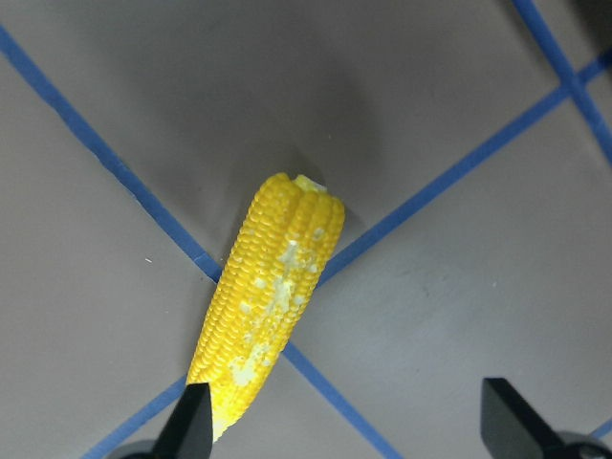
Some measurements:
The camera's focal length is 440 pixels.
Input: Please report the distance between the lens and point <291, 75>. In inches, please. Answer in JSON.
Output: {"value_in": 9.9}
Input: distance point <311, 110> and point <291, 75>
In inches, please. Answer in JSON.
Output: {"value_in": 0.9}
Input: Tell me the distance from the viewpoint to point <311, 110>. In inches, please. Answer in JSON.
Output: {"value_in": 10.1}
Input: I need to know: is point <325, 316> over 30 inches from the camera? Answer in JSON.
Output: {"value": false}
Input: Please identify which of point <199, 433> and point <163, 413> is nearest the camera. Answer in JSON.
Output: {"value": "point <199, 433>"}
Input: I want the one farther from the camera, point <264, 303> or point <537, 342>. Answer in JSON.
Output: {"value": "point <537, 342>"}
